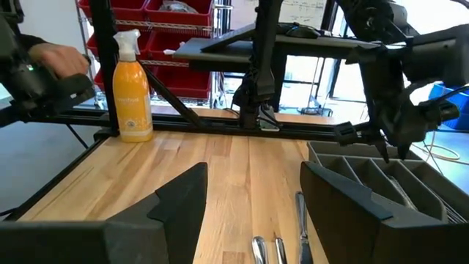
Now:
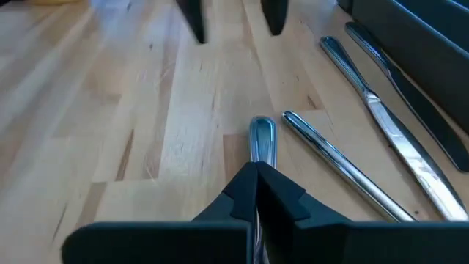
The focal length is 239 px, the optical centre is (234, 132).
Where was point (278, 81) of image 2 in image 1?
[259, 220]
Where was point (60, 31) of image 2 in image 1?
[138, 165]
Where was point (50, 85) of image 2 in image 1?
[132, 204]
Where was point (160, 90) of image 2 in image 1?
hidden
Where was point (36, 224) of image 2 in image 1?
out of view
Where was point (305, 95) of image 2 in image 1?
[272, 232]
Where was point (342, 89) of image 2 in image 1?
[295, 230]
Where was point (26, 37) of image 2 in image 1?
[119, 167]
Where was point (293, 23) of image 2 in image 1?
[277, 176]
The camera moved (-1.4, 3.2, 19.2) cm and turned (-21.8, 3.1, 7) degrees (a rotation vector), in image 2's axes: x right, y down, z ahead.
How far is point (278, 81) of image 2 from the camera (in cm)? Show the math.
Match in image 1: (259, 220)
Lens distortion: small
Without the rotation = (259, 220) rotated by (21.8, -3.1, -7) degrees = (249, 123)
Shift in y = 123 − 81 = 42 px
Pixels from centre = 123 − 132 = -9 px
Depth = (focal length × move down − pixels from centre × move ahead) / shift = (239 × 3.2 − (-9) × 19.2) / 42 = (764.8 − (-172.8)) / 42 = 937.6 / 42 = 22.3 cm
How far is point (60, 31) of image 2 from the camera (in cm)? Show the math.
Match in image 1: (138, 165)
Lens distortion: small
Without the rotation = (138, 165) rotated by (21.8, -3.1, -7) degrees = (121, 86)
Shift in x = 121 − 60 = 61 px
Pixels from centre = 121 − 234 = -113 px
Depth = (focal length × move right − pixels from centre × move ahead) / shift = (239 × (-1.4) − (-113) × 19.2) / 61 = (-334.6 − (-2169.6)) / 61 = 1835 / 61 = 30.1 cm
